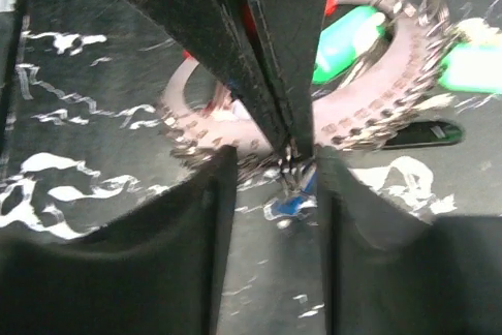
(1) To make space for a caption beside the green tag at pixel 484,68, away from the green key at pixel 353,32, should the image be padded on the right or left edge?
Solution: Right.
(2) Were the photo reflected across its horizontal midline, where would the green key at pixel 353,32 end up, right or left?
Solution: Right.
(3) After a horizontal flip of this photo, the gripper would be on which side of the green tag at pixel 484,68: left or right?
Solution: Right.
